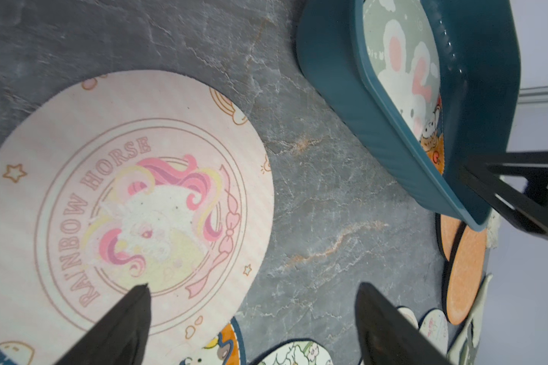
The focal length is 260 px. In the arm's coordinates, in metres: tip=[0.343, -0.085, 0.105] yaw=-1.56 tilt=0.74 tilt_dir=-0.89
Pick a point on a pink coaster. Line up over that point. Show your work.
Pink coaster: pixel (119, 206)
Where the gripper would land: (167, 232)
Gap right in the image ≈ -0.029 m
Gap up in the image ≈ 0.020 m
Image right, in the arm's axes = (cos(yaw), sin(yaw)) = (cos(-1.56), sin(-1.56)) = (0.011, -1.000)
Image up, in the arm's axes = (-sin(yaw), cos(yaw)) = (1.000, 0.011)
Move = gap right · image right + gap up · image up = -0.029 · (0.011, -1.000) + 0.020 · (1.000, 0.011) = (0.020, 0.029) m
Goal = tip + move = (0.343, -0.085) + (0.020, 0.029) = (0.363, -0.056) m
Length of the move = √(0.020² + 0.029²) = 0.035 m
Already lined up (within 0.02 m)? 0.035 ≥ 0.02, so no
